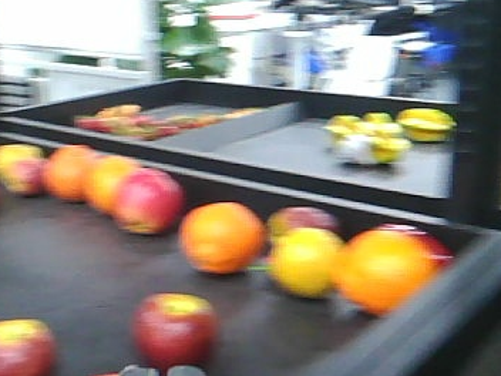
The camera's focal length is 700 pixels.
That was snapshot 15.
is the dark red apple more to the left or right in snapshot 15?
left
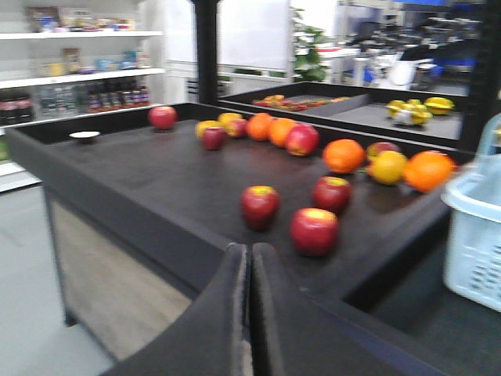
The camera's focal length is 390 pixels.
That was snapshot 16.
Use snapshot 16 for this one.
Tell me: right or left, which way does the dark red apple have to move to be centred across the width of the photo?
left
